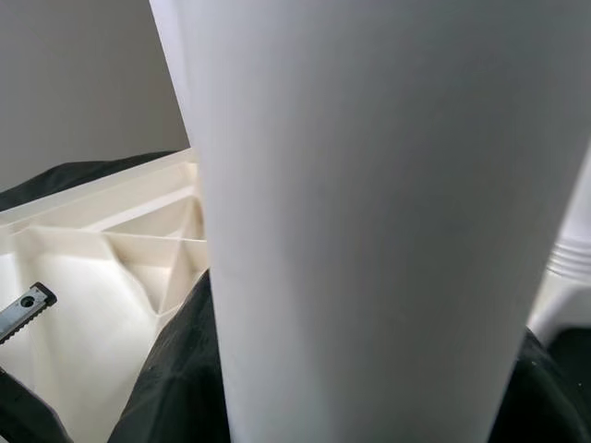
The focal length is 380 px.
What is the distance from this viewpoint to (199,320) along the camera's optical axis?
0.215 feet

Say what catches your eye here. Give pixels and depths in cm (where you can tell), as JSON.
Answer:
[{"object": "leg", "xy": [379, 222], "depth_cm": 4.4}, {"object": "ribbed underside", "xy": [102, 278]}]

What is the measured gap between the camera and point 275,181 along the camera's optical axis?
44mm

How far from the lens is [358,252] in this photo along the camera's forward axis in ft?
0.150

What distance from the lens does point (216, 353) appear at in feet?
0.199

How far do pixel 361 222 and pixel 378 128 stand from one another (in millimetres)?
11

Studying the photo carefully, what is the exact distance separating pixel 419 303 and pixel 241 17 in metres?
0.040

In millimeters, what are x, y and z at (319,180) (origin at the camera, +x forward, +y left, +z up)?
(43, -3, 4)

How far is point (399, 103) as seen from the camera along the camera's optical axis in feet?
0.130

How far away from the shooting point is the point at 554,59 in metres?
0.040

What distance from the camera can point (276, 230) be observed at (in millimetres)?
46

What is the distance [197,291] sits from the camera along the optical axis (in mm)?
74

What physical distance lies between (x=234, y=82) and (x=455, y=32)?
2.4cm

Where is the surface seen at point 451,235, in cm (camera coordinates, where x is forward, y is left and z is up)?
(4.5, -1.9, -0.2)

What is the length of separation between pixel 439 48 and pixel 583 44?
0.016 m
